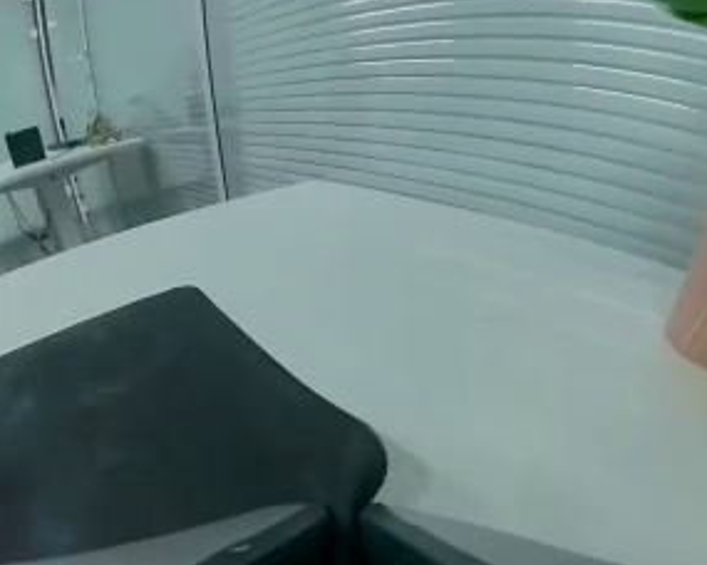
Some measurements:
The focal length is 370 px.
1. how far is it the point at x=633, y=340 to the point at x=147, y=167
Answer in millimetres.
About 1415 millimetres.
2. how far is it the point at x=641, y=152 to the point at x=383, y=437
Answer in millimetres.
About 362 millimetres.
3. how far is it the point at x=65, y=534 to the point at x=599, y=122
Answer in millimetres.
About 495 millimetres.
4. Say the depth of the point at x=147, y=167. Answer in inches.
About 47.6 inches.
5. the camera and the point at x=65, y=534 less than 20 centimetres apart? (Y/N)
Y.
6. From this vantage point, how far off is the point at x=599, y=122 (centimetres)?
About 32.5 centimetres.
